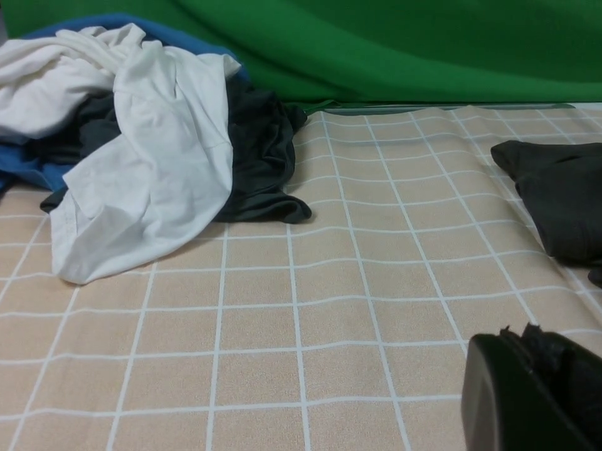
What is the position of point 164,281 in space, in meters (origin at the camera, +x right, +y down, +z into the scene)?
(-0.092, 0.038, 0.379)

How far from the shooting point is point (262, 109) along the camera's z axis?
536mm

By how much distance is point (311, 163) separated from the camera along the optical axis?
51.9 cm

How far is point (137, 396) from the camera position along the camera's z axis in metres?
0.30

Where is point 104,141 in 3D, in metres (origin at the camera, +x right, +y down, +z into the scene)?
(-0.161, -0.069, 0.466)

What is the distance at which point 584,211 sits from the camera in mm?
403

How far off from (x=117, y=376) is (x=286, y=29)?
42.0cm

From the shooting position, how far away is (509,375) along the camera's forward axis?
0.09m

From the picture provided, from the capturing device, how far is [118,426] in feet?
0.93

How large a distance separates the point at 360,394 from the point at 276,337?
62 mm

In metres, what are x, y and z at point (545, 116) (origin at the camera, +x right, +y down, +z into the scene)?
(0.257, -0.115, 0.602)

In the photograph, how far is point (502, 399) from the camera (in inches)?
3.45

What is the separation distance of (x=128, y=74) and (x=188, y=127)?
7.0 cm

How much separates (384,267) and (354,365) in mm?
93

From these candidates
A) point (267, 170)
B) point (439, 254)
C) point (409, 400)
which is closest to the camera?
point (409, 400)

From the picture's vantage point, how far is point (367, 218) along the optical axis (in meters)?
0.44

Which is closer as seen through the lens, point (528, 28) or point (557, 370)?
point (557, 370)

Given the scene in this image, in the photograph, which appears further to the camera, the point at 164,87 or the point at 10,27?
the point at 10,27

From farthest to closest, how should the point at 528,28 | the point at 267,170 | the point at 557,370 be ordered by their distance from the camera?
the point at 528,28 → the point at 267,170 → the point at 557,370

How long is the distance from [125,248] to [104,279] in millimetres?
26

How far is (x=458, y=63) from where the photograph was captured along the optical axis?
0.63 m

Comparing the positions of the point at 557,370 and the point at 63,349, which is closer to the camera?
the point at 557,370

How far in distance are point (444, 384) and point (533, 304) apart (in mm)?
92
